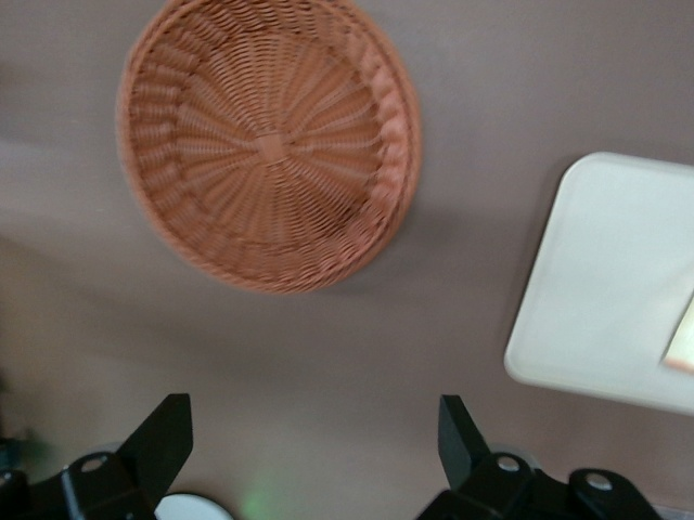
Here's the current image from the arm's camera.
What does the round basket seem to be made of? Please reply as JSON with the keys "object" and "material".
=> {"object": "round basket", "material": "woven wicker"}
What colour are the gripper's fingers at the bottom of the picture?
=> The gripper's fingers are black.
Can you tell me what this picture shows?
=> It looks down on a greyish surface holding a round woven basket and a white board or tray with rounded corners, with a pair of black gripper fingers reaching in from the bottom edge.
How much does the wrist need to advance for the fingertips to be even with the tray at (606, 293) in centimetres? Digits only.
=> 29.8
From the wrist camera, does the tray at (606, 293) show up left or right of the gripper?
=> right
